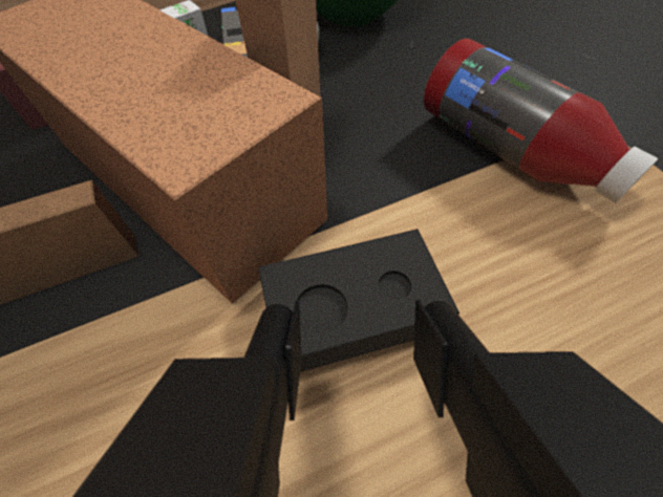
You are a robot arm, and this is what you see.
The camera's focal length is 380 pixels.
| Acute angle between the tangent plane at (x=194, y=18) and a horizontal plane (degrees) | 90 deg |
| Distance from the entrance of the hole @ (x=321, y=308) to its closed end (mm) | 4 mm |
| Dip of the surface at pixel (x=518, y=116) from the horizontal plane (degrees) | 55 deg |
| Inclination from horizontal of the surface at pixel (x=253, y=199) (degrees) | 90 deg |
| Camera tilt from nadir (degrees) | 33 deg |
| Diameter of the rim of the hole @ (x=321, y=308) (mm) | 26 mm |
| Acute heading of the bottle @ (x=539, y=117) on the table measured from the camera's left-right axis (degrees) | 50 deg |
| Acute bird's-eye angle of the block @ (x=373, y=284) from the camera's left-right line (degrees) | 15 deg |
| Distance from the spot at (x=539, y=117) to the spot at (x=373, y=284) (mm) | 140 mm |
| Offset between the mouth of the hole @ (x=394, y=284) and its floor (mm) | 3 mm |
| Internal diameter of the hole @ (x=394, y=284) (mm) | 16 mm |
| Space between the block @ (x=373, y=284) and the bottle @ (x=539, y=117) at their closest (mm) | 88 mm |
